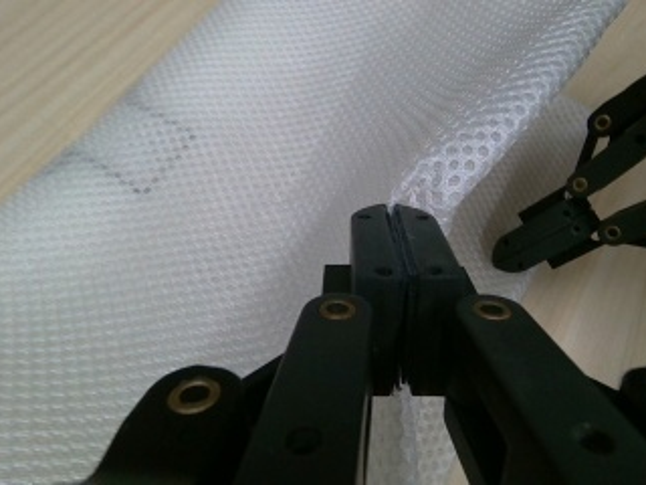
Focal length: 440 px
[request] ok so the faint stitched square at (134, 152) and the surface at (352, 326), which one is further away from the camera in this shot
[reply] The faint stitched square at (134, 152)
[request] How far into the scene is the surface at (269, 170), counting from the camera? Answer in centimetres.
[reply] 19.7 cm
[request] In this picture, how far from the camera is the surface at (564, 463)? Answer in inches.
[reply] 1.7 in
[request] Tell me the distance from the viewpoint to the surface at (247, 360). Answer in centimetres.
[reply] 16.6 cm
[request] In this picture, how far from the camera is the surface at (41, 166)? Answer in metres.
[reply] 0.190 m
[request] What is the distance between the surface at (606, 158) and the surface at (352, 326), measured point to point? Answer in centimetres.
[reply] 12.5 cm
